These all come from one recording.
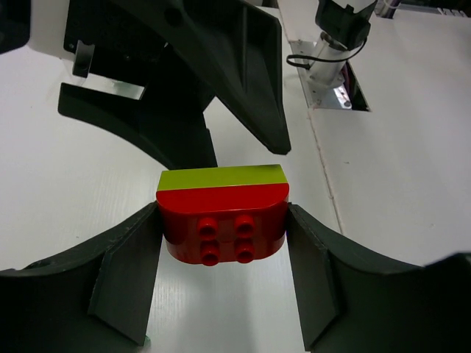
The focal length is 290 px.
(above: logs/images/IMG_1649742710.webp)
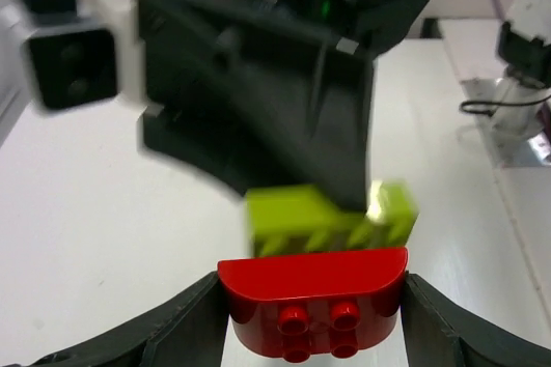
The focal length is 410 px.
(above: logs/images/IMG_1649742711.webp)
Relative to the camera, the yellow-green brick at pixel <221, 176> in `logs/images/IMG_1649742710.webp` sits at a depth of 144 mm.
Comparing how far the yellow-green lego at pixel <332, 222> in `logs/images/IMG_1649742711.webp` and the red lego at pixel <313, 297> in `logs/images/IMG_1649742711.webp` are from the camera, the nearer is the red lego.
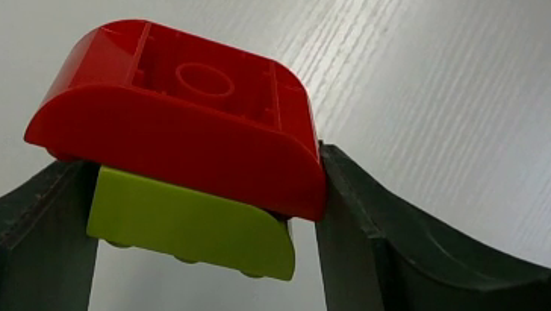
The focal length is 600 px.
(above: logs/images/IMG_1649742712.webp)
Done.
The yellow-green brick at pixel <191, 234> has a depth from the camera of 130 mm.
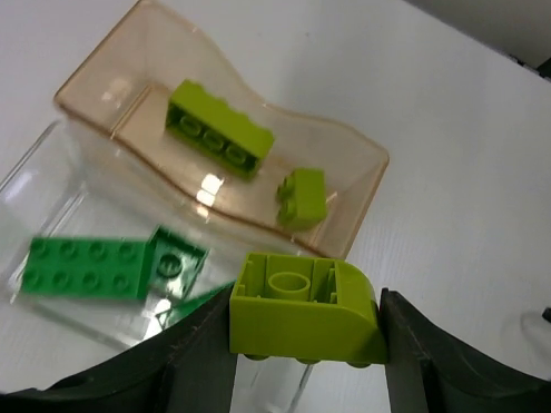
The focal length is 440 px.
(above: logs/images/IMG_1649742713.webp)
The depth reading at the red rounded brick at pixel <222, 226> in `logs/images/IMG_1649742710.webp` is 127 mm.
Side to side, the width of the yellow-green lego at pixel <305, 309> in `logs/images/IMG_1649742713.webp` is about 44 mm.
